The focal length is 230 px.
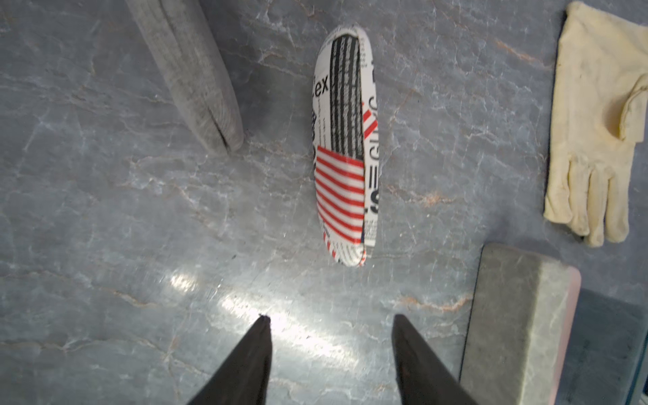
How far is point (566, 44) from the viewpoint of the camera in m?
0.249

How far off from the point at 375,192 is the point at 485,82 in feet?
0.624

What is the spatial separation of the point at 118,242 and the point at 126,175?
0.160 ft

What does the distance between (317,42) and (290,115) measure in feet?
0.208

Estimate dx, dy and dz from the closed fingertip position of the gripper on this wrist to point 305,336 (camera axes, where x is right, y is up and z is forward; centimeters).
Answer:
(-1.9, -6.8, 11.5)

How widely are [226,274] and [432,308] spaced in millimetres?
207

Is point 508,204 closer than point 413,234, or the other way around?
point 413,234

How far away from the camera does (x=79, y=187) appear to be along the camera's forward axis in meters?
0.166

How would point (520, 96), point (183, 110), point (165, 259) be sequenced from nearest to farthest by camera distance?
point (183, 110) < point (165, 259) < point (520, 96)

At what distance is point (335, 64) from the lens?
147mm

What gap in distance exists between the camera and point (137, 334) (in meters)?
0.180

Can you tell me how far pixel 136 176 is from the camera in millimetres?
173

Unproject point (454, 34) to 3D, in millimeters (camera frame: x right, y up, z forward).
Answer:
(127, 152, 223)

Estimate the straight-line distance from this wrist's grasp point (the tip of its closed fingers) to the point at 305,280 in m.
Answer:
0.115

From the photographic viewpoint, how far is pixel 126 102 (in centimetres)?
16.9

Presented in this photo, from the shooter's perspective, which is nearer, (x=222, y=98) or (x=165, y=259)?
(x=222, y=98)

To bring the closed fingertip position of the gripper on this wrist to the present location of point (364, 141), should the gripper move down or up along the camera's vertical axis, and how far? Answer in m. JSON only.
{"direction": "up", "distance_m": 0.085}

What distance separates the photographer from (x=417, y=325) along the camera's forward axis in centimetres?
23.7

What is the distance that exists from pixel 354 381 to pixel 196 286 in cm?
17.3

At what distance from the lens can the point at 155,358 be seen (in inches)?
7.26

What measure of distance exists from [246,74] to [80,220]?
161mm

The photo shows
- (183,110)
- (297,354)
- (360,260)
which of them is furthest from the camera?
(297,354)

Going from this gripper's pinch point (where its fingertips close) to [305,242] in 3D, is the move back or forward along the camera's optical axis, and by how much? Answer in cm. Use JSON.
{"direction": "forward", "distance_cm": 11.0}

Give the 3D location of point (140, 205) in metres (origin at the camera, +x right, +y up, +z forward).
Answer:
(-0.143, -0.004, 0.175)

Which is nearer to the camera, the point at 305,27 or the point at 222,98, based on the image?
the point at 222,98

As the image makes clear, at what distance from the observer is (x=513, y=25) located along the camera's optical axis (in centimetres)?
23.8

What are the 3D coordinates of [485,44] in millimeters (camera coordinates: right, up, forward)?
(163, 148, 232)
